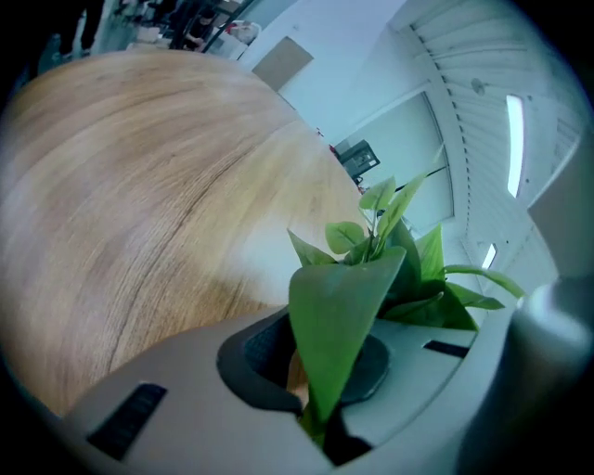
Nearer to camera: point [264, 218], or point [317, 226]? point [264, 218]
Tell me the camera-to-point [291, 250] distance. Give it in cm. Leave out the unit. 21.0
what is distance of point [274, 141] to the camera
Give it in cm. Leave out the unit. 30.2
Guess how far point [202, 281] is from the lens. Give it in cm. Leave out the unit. 11.1
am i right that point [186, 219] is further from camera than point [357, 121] No.
